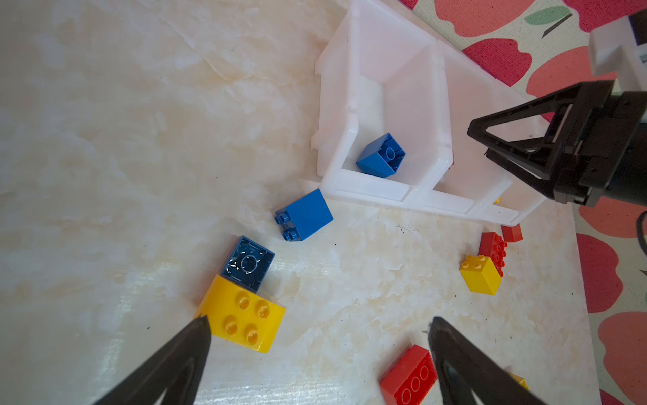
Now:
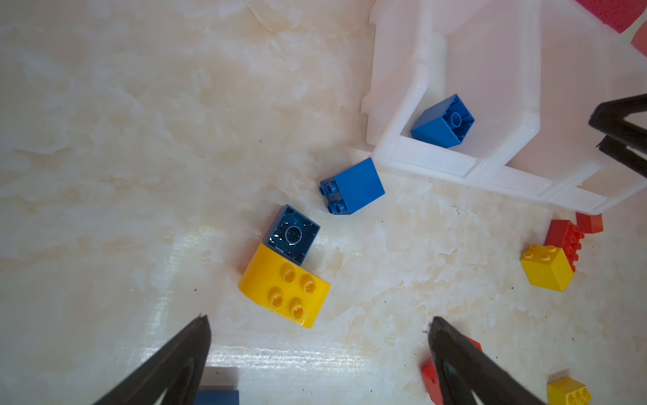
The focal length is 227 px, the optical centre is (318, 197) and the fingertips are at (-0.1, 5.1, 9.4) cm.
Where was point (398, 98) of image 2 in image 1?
[336, 139]
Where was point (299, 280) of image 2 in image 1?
[254, 307]
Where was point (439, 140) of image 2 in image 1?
[378, 170]
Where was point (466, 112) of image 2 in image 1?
[398, 147]
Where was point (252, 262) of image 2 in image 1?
[208, 294]
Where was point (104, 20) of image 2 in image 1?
[59, 70]
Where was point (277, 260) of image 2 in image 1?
[232, 289]
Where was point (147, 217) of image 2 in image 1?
[97, 257]
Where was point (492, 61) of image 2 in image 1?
[415, 106]
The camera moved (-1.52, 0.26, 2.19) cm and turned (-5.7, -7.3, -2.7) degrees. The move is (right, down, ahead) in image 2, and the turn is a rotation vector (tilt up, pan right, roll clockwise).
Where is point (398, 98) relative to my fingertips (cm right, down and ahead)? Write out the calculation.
Same point in image 1: (336, 139)
Lens distortion: small
Without the rotation = (336, 139) rotated by (5.7, 7.3, 2.7) degrees = (370, 114)
Shift in x = 370 − 398 = -28 px
Pixels from centre = 370 − 318 = 52 px
Depth = (focal length × move right − pixels from centre × move ahead) / shift = (227 × (-1.52) − 52 × 2.19) / (-28) = (-345.04 − 113.88) / (-28) = -458.92 / (-28) = 16.4 cm
Right of the camera ≈ 5.8 cm
Down from the camera ≈ -6.7 cm
From the fingertips = (right, down, depth) − fingertips = (5.8, -6.7, 16.4) − (-0.1, 5.1, 9.4) = (5.9, -11.8, 7.0) cm
Would the fingertips close on that exact spot? no
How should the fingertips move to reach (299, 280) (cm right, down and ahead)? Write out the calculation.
Same point in image 1: (254, 307)
Lens distortion: small
Without the rotation = (254, 307) rotated by (5.7, 7.3, 2.7) degrees = (282, 276)
Shift in x = 282 − 299 = -17 px
Pixels from centre = 282 − 318 = -36 px
Depth = (focal length × move right − pixels from centre × move ahead) / shift = (227 × (-1.52) − (-36) × 2.19) / (-17) = (-345.04 − (-78.84)) / (-17) = -266.2 / (-17) = 15.7 cm
Right of the camera ≈ -1.3 cm
Down from the camera ≈ 5.3 cm
From the fingertips = (right, down, depth) − fingertips = (-1.3, 5.3, 15.7) − (-0.1, 5.1, 9.4) = (-1.2, 0.2, 6.3) cm
Would the fingertips close on that exact spot? no
